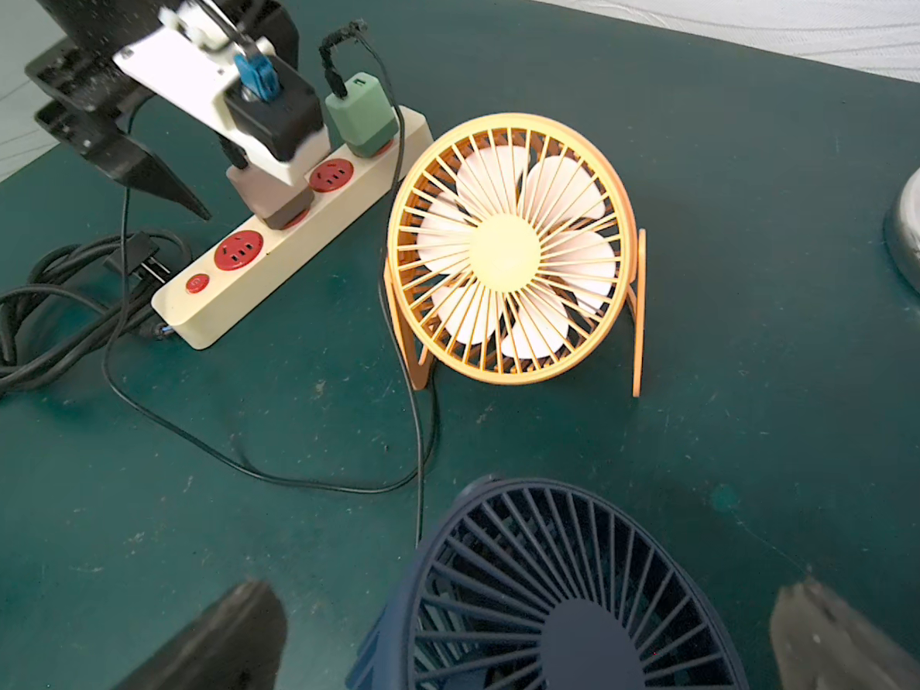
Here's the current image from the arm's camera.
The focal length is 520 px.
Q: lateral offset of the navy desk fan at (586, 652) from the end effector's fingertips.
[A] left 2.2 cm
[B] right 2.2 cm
[B] right 2.2 cm

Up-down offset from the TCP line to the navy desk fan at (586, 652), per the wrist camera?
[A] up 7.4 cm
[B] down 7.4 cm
[B] down 7.4 cm

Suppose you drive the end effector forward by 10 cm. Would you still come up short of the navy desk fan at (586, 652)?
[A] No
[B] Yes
[A] No

